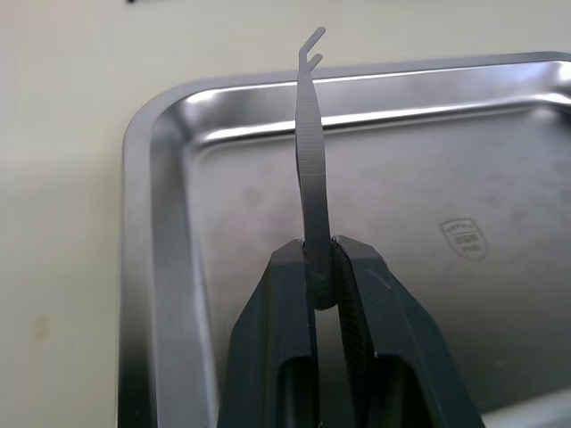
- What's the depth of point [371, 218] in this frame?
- About 19.0 cm.
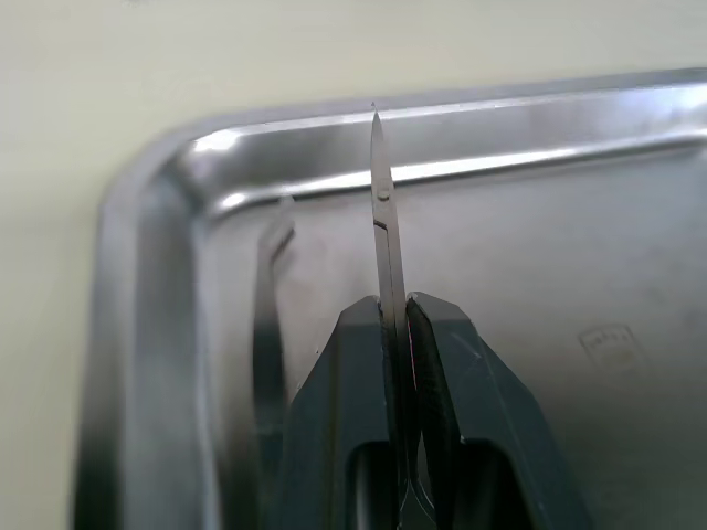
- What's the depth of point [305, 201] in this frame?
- About 16.9 cm.
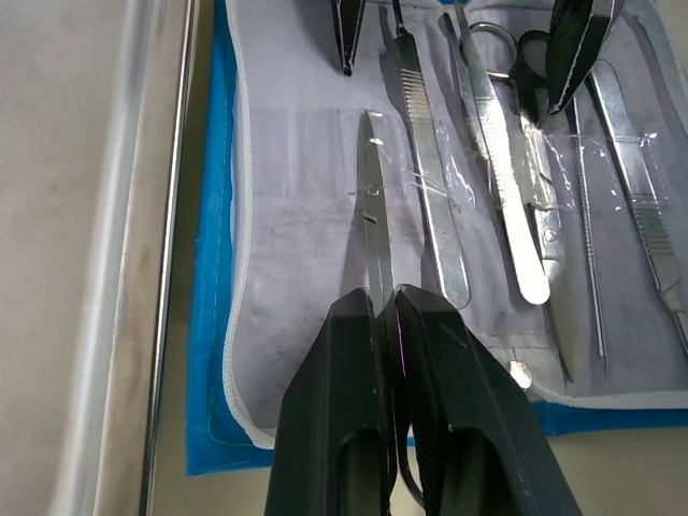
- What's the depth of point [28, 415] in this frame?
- About 12.1 cm.
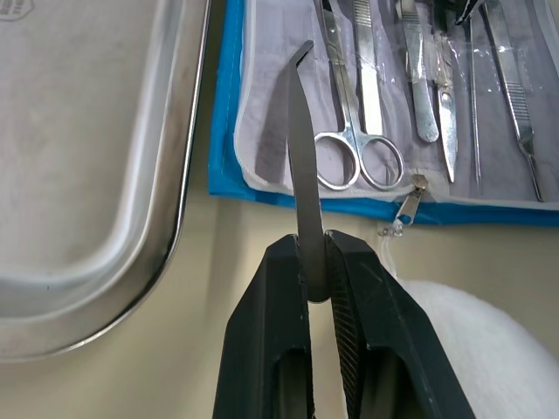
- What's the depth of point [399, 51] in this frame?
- About 18.0 cm.
